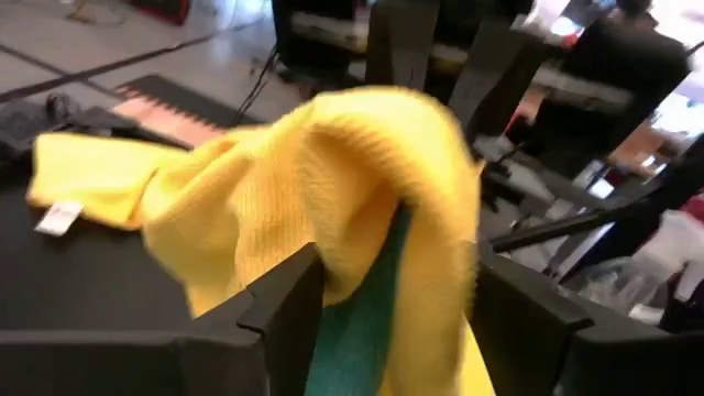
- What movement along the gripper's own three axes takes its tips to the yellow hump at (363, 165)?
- 0.3 in to the left, 1.3 in up and 0.3 in back in the hand's frame.
